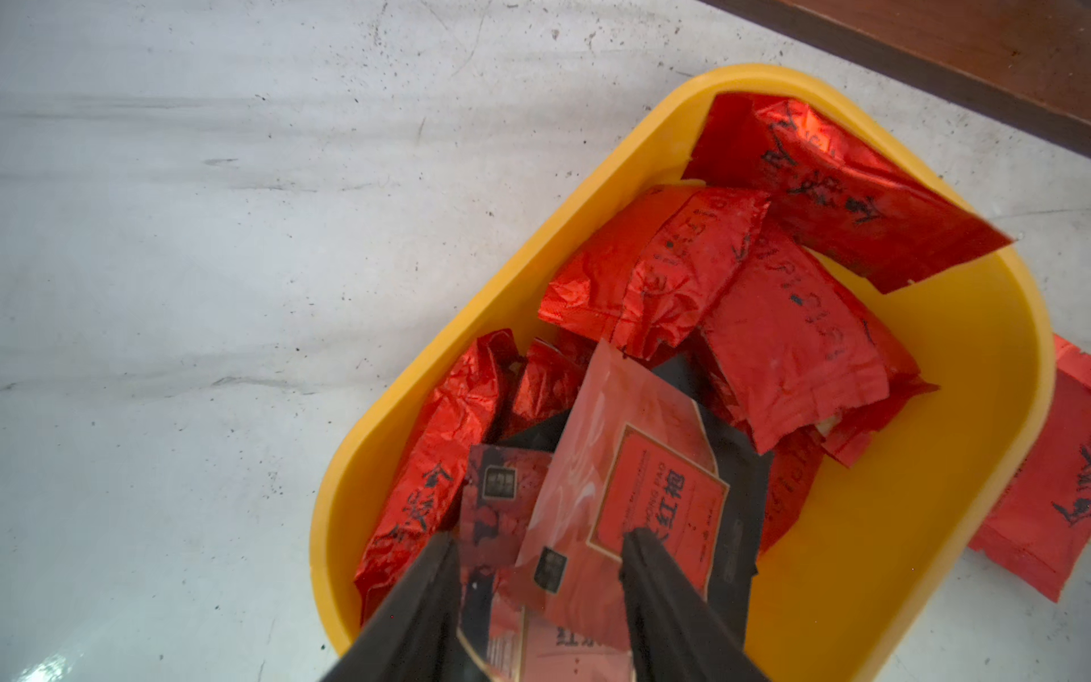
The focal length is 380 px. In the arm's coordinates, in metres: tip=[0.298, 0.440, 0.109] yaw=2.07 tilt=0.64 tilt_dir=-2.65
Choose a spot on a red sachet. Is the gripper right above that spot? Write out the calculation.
Red sachet: at (854, 207)
Where the gripper would land: (540, 534)
Offset right in the image ≈ 0.120 m
Offset up in the image ≈ 0.104 m
Image right, in the arm's axes = (cos(yaw), sin(yaw)) = (cos(2.07), sin(2.07)) = (-0.479, 0.878)
Image up, in the arm's axes = (-sin(yaw), cos(yaw)) = (-0.878, -0.479)
Move = offset right * image right + offset up * image up = 0.120 * (-0.479, 0.878) + 0.104 * (-0.878, -0.479) = (-0.149, 0.056) m
Target = tip + move = (0.298, 0.440) + (-0.149, 0.056) = (0.149, 0.496) m
Length of the move = sqrt((-0.149)^2 + 0.056^2) = 0.159 m
Lined up (within 0.02 m)? 0.159 >= 0.02, so no
